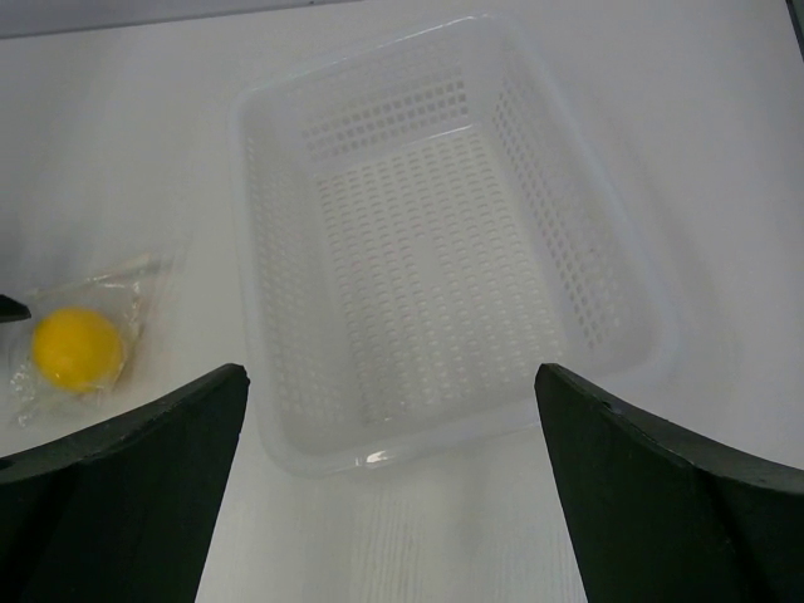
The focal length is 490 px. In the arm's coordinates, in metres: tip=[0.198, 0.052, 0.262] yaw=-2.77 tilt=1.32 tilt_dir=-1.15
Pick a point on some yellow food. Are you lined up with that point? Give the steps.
Yellow food: at (77, 351)
Going straight down, the gripper lands at: (439, 451)
Gap right in the picture ~ -0.312 m
Gap up in the picture ~ 0.097 m
Picture right, in the arm's axes = (cos(yaw), sin(yaw)) = (cos(-2.77), sin(-2.77)) = (-0.932, -0.363)
Picture up, in the arm's axes = (-sin(yaw), cos(yaw)) = (0.363, -0.932)
Move = gap right * picture right + gap up * picture up = -0.312 * (-0.932, -0.363) + 0.097 * (0.363, -0.932) = (0.326, 0.023) m
Goal = tip + move = (0.198, 0.052) + (0.326, 0.023) = (0.524, 0.075) m
Length of the move = sqrt(0.326**2 + 0.023**2) = 0.327 m
Lined up (within 0.02 m)? 0.327 >= 0.02, so no
